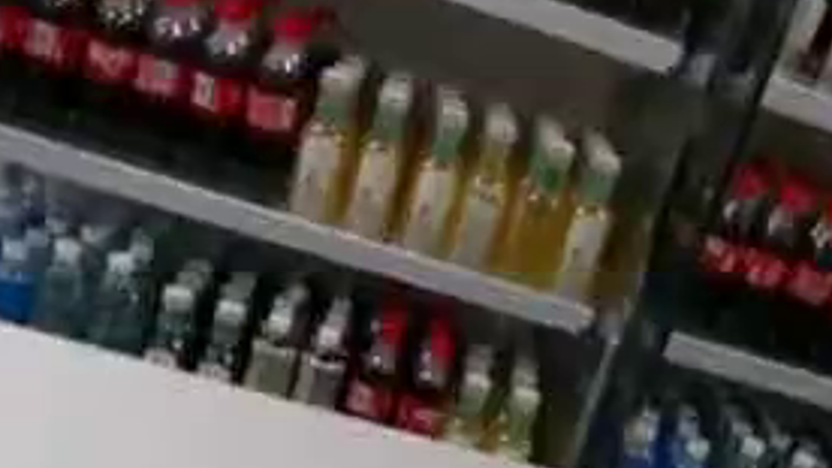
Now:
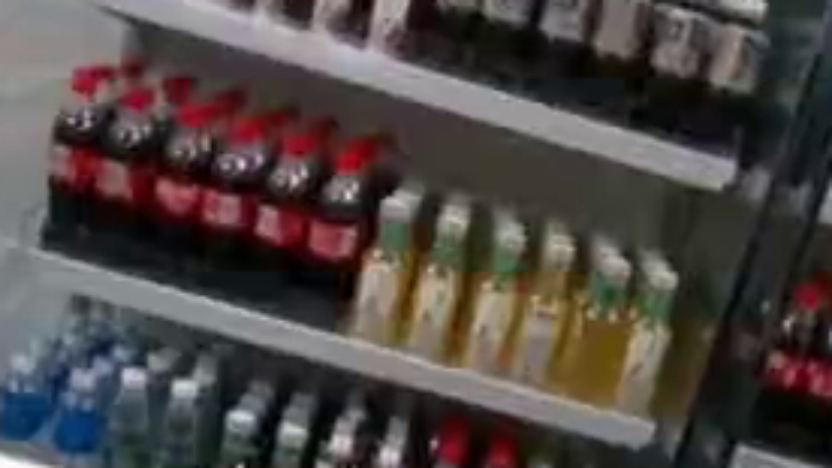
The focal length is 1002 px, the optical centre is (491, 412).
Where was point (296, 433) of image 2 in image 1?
[235, 310]
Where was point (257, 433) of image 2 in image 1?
[195, 309]
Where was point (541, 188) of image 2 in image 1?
[486, 66]
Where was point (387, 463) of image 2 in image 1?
[326, 342]
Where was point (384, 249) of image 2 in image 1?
[324, 123]
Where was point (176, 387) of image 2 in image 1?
[112, 261]
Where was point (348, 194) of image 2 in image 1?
[287, 64]
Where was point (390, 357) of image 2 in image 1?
[330, 236]
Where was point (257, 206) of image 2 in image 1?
[193, 74]
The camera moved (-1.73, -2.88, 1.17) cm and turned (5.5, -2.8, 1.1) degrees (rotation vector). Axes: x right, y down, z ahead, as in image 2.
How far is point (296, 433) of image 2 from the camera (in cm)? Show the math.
Same point in image 1: (235, 310)
Lens distortion: small
With the camera's turn undone = (235, 310) rotated by (-5.5, 2.8, -1.1) degrees = (287, 412)
Parallax in y = 412 - 433 = -21 px
Pixels from centre = 412 - 412 = 0 px
Depth = (focal length * move down - pixels from centre * move ahead) / parallax = (1002 * (-2.88) - 0 * 1.17) / (-21) = (-2885.76 - 0) / (-21) = -2885.76 / (-21) = 137.4 cm
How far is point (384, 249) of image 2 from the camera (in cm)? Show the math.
Same point in image 1: (324, 123)
Lens distortion: small
With the camera's turn undone = (324, 123) rotated by (-5.5, 2.8, -1.1) degrees = (373, 229)
Parallax in y = 229 - 249 = -20 px
Pixels from centre = 229 - 412 = -183 px
Depth = (focal length * move down - pixels from centre * move ahead) / parallax = (1002 * (-2.88) - (-183) * 1.17) / (-20) = (-2885.76 - (-214.11)) / (-20) = -2671.65 / (-20) = 133.6 cm
